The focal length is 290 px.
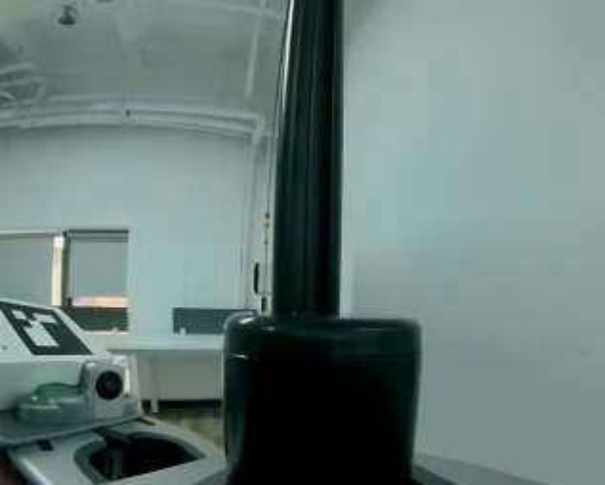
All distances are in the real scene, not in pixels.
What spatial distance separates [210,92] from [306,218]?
333.4 cm

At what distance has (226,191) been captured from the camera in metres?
2.890

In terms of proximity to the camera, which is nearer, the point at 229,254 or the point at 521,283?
the point at 521,283

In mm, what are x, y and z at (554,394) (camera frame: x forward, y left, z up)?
(373, -475, -265)

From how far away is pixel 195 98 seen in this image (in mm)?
2530

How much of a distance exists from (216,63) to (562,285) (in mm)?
3443

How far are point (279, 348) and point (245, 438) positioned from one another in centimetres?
2.7

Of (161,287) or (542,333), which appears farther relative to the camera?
(161,287)

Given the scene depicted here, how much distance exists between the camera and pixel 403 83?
3.628 ft

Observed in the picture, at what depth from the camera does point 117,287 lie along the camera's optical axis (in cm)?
248.5

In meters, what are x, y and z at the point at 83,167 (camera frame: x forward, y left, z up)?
(2.549, 2.133, 0.812)

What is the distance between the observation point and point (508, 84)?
1.947ft

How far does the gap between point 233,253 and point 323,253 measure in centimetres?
280.3

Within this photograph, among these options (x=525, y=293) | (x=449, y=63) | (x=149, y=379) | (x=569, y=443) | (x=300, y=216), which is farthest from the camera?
(x=149, y=379)

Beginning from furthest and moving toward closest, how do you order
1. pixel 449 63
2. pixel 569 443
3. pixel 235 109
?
pixel 235 109, pixel 449 63, pixel 569 443

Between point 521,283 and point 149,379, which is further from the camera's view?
point 149,379

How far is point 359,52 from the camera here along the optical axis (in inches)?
62.46

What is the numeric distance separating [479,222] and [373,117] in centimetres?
87.7

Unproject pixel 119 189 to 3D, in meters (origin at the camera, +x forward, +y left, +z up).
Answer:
(2.616, 1.746, 0.553)

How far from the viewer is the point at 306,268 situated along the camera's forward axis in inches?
2.89

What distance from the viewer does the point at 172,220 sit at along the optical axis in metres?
2.707

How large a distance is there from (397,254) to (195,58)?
10.115 ft

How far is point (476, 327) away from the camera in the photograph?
61.2cm
